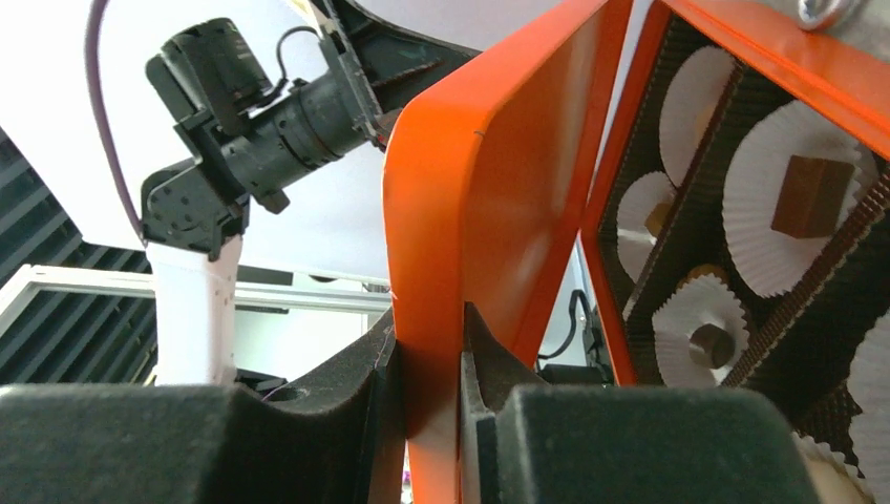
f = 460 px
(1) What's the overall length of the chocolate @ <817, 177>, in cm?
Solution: About 3.5 cm
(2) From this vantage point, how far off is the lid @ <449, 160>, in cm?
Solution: About 8.4 cm
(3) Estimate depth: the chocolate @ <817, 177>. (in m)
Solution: About 0.195 m
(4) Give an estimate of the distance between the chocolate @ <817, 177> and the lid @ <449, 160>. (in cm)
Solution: About 19.4 cm
